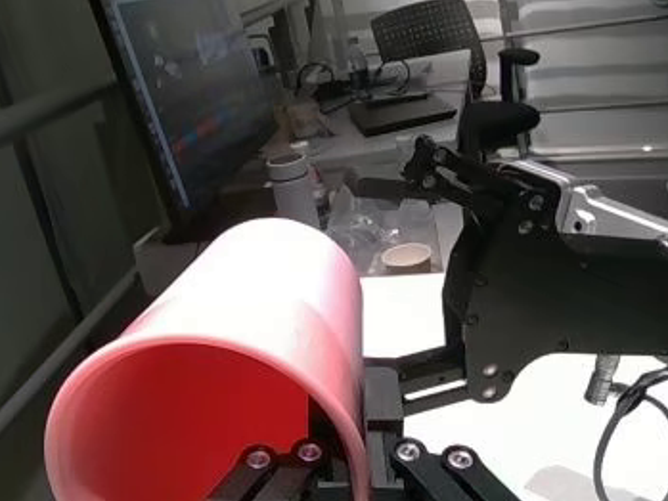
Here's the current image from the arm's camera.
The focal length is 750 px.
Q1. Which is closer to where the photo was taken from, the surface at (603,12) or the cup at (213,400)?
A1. cup at (213,400)

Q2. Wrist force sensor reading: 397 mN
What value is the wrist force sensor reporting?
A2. 397 mN

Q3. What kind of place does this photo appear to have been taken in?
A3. An office or lab workspace

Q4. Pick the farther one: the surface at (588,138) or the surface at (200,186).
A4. surface at (588,138)

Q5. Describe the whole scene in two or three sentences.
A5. A pinkish-red cup is tipped towards the camera in the foreground, next to the gripper, with a black robot arm to the right above a bright white surface. Behind them are a monitor, a cylindrical container, clear plastic and a small round tub. Further back, a dark laptop sits on a cluttered desk near a black office chair.

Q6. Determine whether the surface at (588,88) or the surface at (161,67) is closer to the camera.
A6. surface at (161,67)

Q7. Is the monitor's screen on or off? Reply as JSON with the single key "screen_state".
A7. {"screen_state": "on"}

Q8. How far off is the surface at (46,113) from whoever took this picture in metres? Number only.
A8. 1.10

